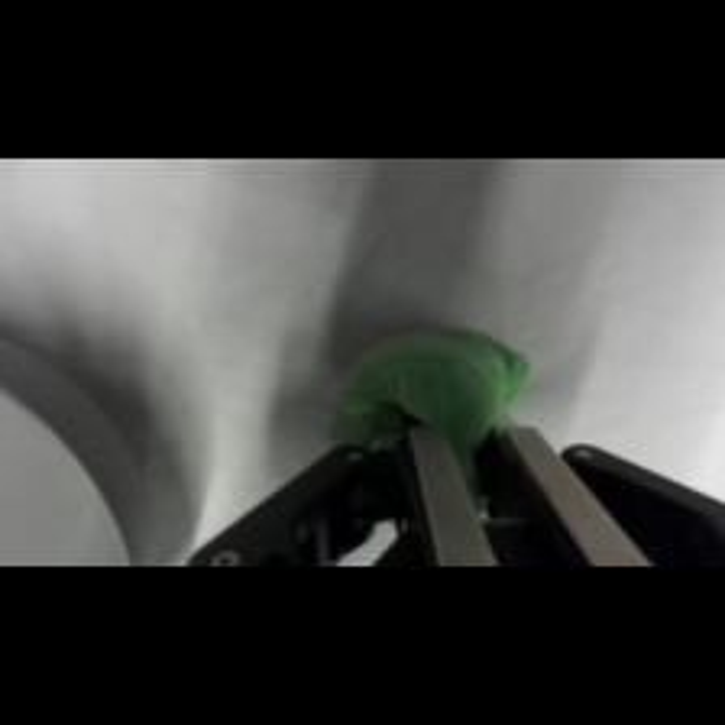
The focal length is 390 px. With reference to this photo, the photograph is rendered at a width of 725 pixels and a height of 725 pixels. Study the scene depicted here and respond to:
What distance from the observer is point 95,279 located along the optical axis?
15.1 centimetres

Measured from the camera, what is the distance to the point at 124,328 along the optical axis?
6.13 inches

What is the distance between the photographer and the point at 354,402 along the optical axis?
15.0 centimetres

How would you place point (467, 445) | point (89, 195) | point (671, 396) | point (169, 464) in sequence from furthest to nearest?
1. point (671, 396)
2. point (169, 464)
3. point (89, 195)
4. point (467, 445)

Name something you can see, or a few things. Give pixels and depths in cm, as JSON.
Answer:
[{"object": "green triangle", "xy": [435, 390], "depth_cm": 12.9}, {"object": "bowl", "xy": [72, 422], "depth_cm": 11.8}]

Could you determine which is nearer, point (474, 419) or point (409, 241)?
point (474, 419)

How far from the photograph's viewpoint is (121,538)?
10.9 cm

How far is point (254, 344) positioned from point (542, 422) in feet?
0.46

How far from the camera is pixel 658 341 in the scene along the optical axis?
190mm

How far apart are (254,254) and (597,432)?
182mm

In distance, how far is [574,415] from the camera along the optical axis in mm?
191

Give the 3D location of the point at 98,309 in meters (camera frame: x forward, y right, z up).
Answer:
(0.153, -0.104, 0.023)

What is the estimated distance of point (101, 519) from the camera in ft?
0.56

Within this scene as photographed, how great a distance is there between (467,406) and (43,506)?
0.18 m

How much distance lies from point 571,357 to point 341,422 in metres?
0.11

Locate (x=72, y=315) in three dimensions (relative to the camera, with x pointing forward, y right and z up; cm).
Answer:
(15.2, -11.3, 2.0)

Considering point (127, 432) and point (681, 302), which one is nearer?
point (127, 432)

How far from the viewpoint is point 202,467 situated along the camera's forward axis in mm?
170
